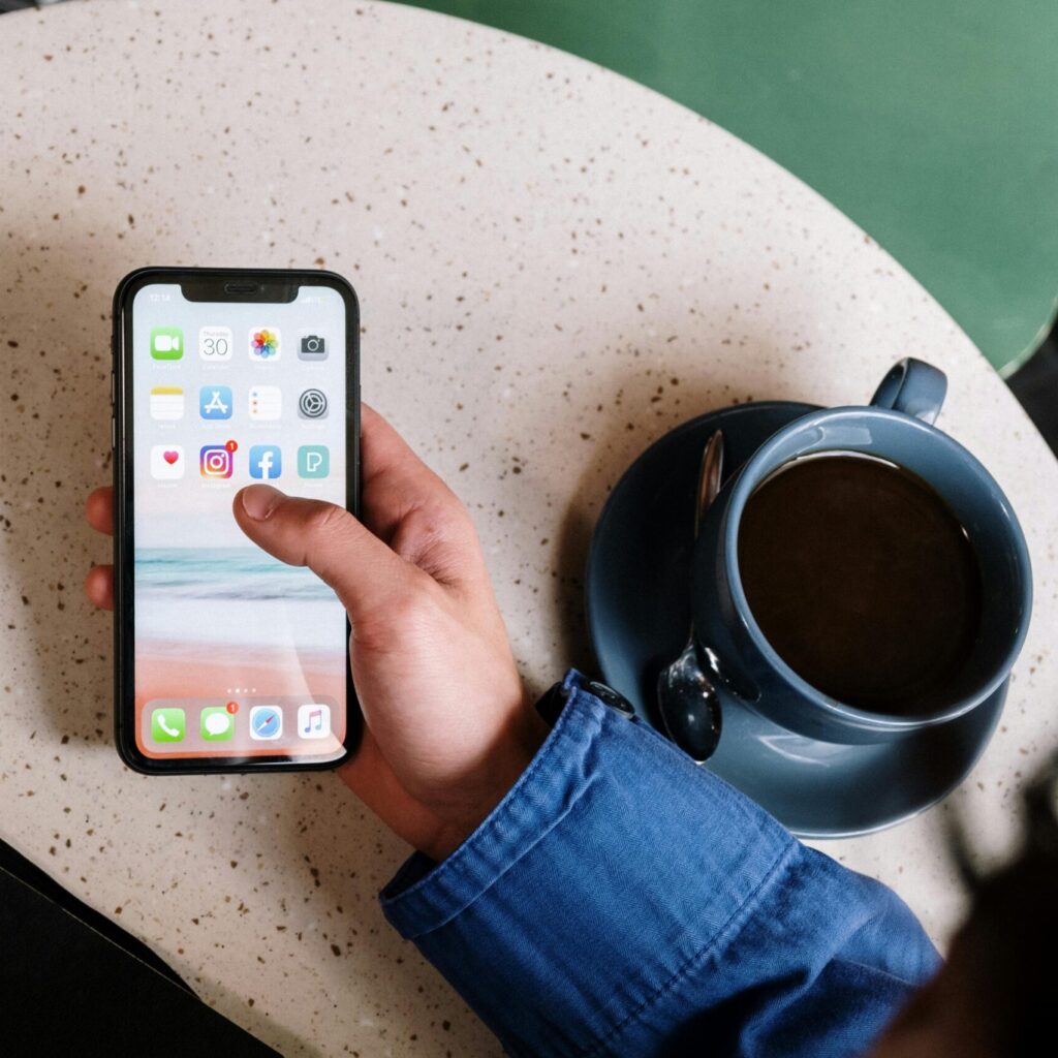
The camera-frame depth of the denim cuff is 41.4 cm.
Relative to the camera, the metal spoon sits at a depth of 45.4 cm.
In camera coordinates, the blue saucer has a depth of 46.3 cm.
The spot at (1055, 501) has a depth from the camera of 50.0 cm.
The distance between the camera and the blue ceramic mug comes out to 43.7 cm.
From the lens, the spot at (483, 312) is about 48.3 cm away.
